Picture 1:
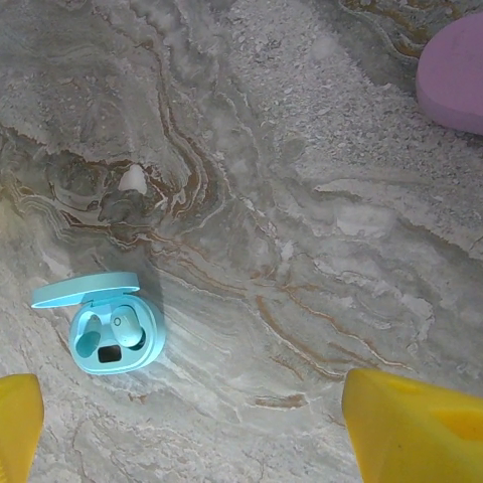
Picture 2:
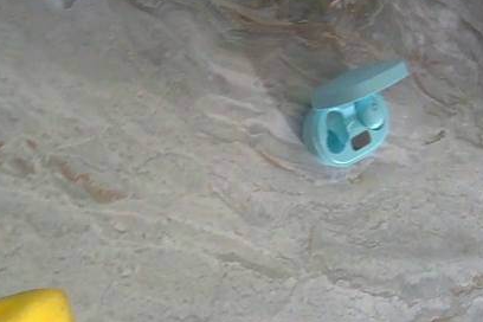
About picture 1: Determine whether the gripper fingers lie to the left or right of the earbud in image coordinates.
Right

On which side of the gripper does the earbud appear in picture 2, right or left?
Right

